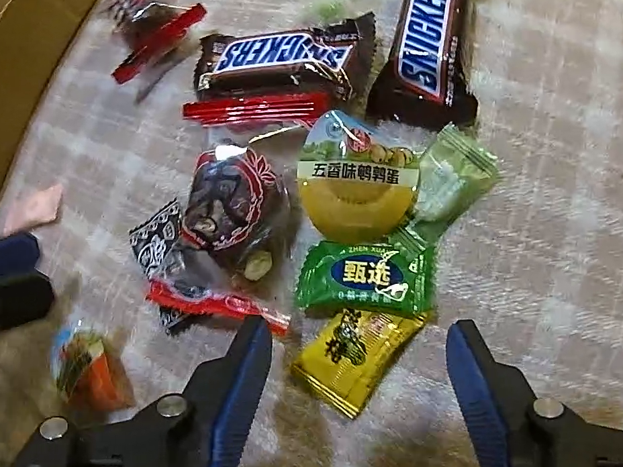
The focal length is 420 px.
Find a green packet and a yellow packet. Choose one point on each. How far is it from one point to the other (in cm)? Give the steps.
Green packet: at (365, 279), depth ≈ 13.8 cm
Yellow packet: at (358, 356), depth ≈ 13.5 cm
Offset across the image ≈ 2.6 cm
Depth offset = 13.8 - 13.5 = 0.3 cm
Distance = √(offset across the image² + depth offset²) = √(2.6² + 0.3²) = 2.6 cm
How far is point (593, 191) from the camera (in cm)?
13.7
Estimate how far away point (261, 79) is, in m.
0.156
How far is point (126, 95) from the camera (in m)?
0.188
